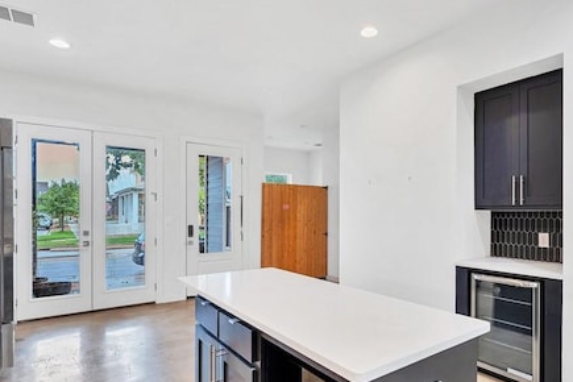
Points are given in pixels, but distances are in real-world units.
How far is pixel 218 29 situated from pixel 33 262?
3.71 meters

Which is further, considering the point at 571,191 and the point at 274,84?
the point at 274,84

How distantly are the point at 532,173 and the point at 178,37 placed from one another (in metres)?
3.40

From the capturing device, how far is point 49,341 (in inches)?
165

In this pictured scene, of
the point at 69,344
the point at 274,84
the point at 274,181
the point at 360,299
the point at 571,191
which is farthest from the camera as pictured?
the point at 274,181

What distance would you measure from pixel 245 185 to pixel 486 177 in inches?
161

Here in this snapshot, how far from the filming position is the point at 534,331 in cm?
247

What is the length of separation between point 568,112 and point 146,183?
5.14 m

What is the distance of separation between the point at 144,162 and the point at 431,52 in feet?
13.6

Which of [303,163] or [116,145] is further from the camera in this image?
[303,163]

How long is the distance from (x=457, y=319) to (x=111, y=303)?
5.13m

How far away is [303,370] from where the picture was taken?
63.3 inches

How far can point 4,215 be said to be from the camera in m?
3.21

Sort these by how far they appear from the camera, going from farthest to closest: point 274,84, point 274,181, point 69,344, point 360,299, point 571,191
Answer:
point 274,181, point 274,84, point 69,344, point 571,191, point 360,299

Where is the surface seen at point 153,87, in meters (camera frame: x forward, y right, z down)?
(5.37, -1.72, -1.35)

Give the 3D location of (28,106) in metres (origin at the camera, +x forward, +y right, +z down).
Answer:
(5.08, -3.07, -1.00)

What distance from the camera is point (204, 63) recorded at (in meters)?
4.47

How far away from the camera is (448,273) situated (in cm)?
312

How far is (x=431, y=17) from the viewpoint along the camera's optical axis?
3.15 m

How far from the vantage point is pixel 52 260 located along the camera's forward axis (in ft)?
16.9

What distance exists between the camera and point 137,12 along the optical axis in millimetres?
3413

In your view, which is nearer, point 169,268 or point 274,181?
point 169,268

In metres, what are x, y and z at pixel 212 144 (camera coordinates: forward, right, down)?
(6.21, -1.12, -0.72)
